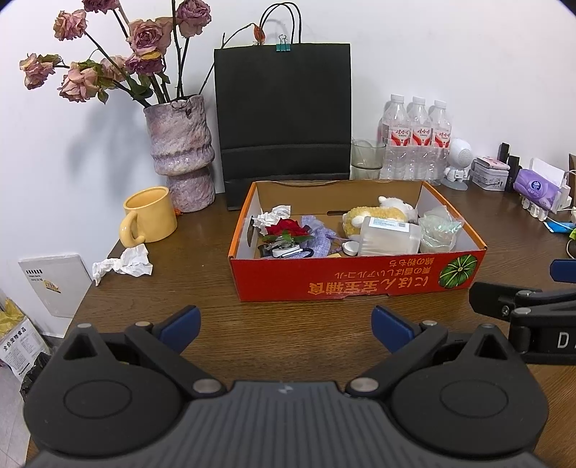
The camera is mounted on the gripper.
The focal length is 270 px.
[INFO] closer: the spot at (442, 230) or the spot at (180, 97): the spot at (442, 230)
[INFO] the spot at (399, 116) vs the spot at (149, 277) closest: the spot at (149, 277)
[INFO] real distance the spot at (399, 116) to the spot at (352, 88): 0.125 m
